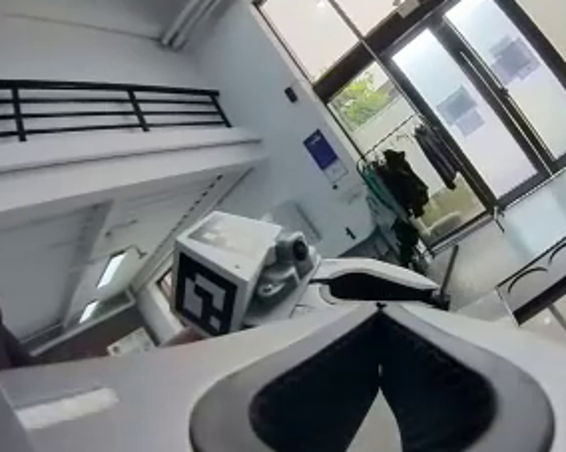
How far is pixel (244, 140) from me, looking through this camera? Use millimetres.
3844
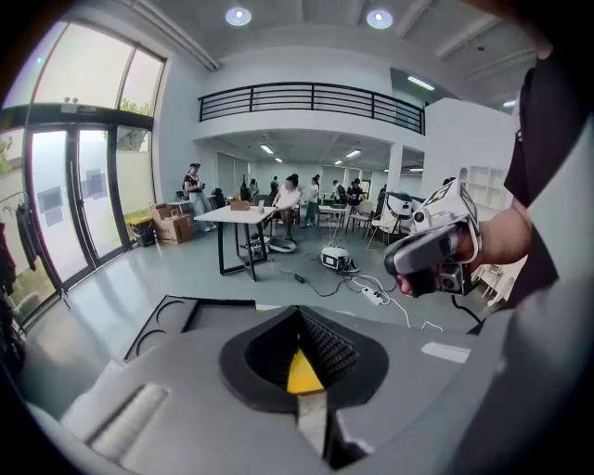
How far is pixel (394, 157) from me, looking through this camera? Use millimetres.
2783
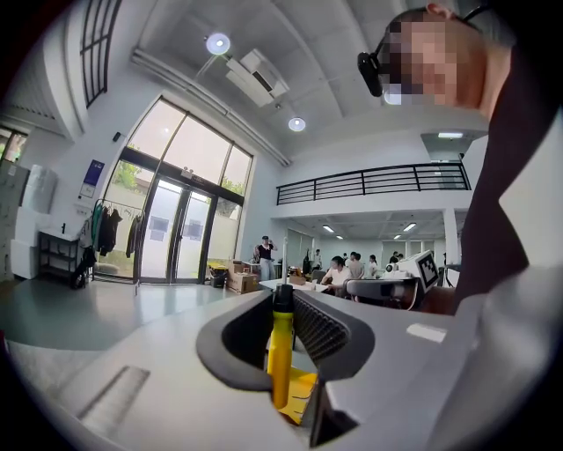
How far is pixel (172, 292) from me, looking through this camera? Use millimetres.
2081
